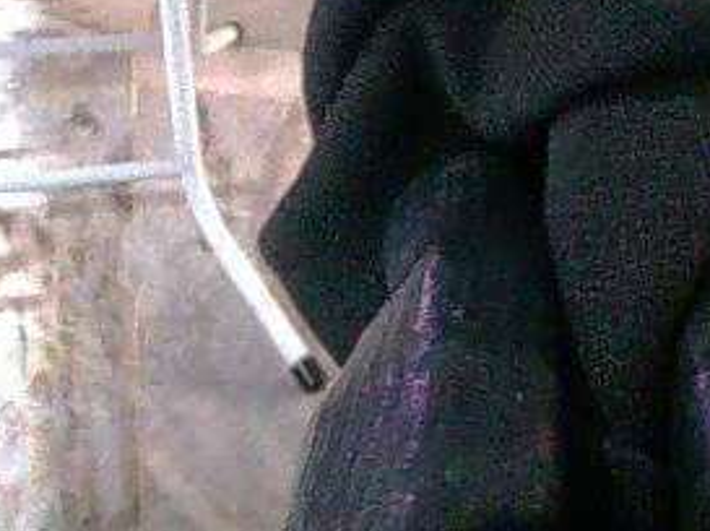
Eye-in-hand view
Input: Of the point at [589, 29] and the point at [152, 266], which one is farther from the camera?
Output: The point at [152, 266]
Input: Please report the distance between the lens and the point at [139, 511].
Output: 95.7 centimeters
Input: Work out how far the point at [433, 188] is from the camera's viewpoint.
Output: 8.4 centimeters
Input: What's the range from the camera to the point at [552, 365]?
Output: 6.4 centimeters
Input: Find the real distance, not the image one, between the point at [274, 381] and the point at [591, 238].
Output: 99.1 centimeters
Input: What's the depth to the point at [274, 381]?
Output: 105.0 centimeters
